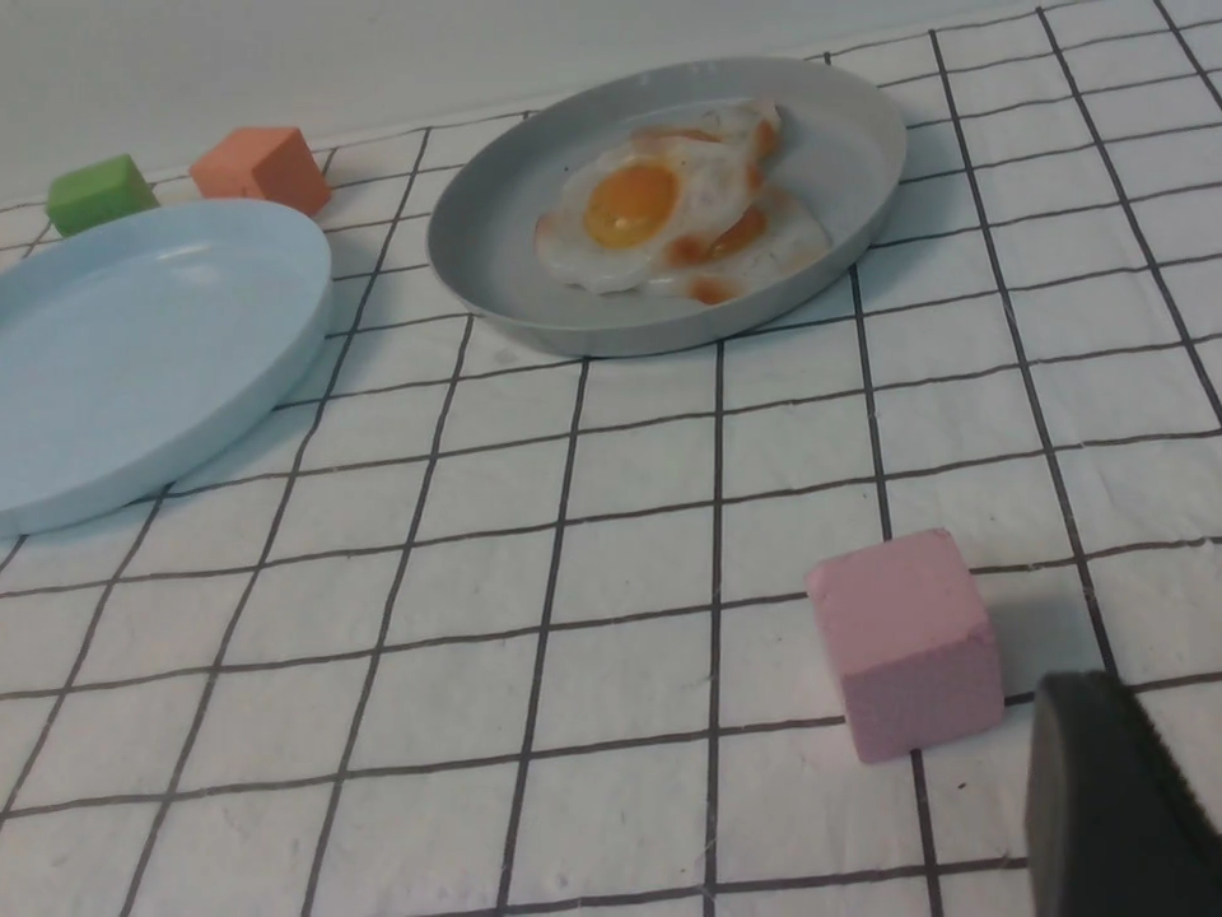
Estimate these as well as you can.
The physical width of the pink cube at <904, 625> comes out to 3.5 cm.
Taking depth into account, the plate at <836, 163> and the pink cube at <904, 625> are 25.4 cm apart.
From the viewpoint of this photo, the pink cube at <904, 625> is 25.2 cm away.
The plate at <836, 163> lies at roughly 45.3 cm from the camera.
